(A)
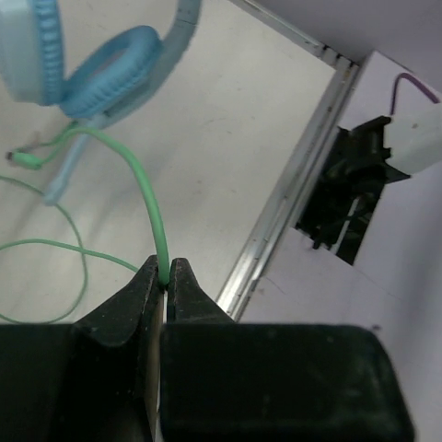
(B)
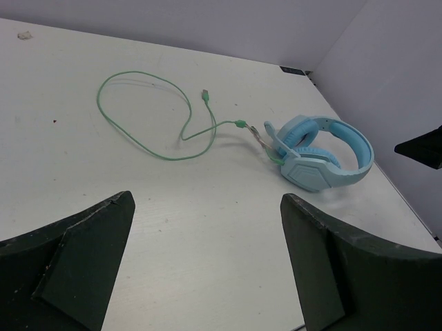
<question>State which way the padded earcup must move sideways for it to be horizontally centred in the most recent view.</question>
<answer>Left</answer>
